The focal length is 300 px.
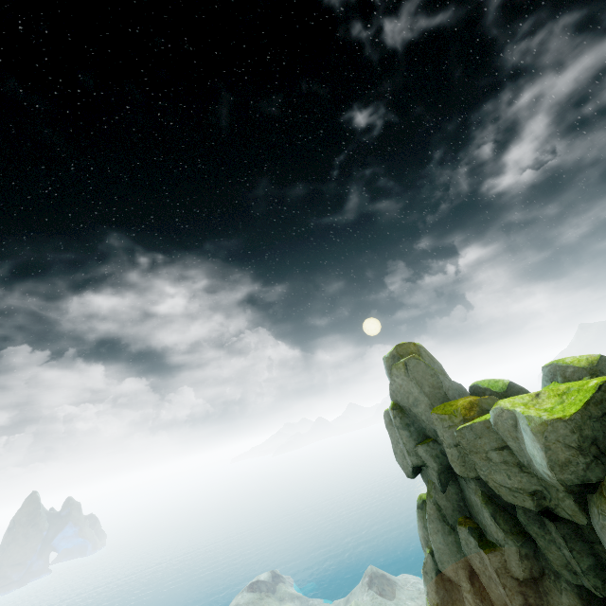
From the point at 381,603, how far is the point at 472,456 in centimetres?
5143

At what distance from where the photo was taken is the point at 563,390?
8695 millimetres

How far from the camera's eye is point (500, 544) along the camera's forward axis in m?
10.8

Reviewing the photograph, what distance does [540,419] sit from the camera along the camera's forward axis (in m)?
7.82

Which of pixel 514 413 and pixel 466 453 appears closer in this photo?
pixel 514 413

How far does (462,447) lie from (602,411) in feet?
14.1

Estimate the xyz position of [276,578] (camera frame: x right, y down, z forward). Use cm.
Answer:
(-523, 5331, 5872)

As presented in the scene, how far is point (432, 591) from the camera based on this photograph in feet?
44.2

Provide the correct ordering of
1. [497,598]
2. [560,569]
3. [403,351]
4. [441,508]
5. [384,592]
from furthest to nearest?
[384,592]
[403,351]
[441,508]
[497,598]
[560,569]

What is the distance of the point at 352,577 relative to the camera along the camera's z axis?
79.8 m

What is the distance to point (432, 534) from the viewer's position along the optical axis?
44.1ft

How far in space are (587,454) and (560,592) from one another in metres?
6.45

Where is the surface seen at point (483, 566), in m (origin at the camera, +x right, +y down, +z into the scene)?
(6.92, 10.12, 11.62)

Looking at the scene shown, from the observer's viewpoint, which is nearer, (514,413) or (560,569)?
(514,413)

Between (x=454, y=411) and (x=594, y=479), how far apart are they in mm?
5076

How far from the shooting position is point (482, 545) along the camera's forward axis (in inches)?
447

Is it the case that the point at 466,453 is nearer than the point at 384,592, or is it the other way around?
the point at 466,453

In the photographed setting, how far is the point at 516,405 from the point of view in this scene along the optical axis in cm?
886

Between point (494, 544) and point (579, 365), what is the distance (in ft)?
23.4

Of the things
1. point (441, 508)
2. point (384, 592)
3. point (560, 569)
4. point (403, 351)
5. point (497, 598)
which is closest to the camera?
point (560, 569)

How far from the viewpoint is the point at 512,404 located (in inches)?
353

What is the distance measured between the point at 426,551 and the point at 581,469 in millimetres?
10241

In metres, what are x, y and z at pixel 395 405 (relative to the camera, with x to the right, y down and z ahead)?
(4.66, 5.18, 15.28)
